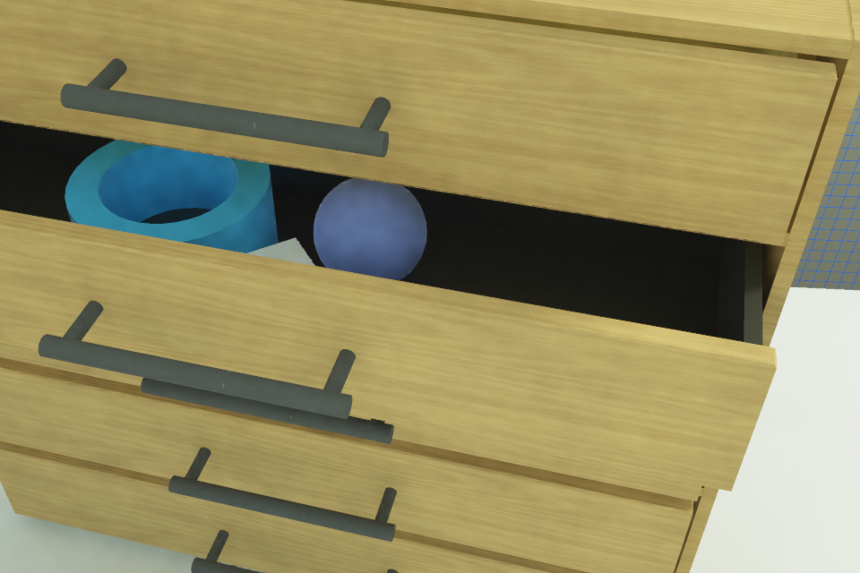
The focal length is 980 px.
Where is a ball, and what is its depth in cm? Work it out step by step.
Pixel: (370, 229)
Opposite edges: (315, 218), (426, 237)
Size in the image = sqrt((426 - 315)^2 + (237 - 218)^2) = 113 px
Actual size: about 6.0 cm
Distance = focal length * actual size / size in the image = 980 * 6.0 / 113 = 52.0 cm
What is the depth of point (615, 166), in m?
0.428
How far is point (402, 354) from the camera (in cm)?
44.5
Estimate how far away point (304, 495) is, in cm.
65.8
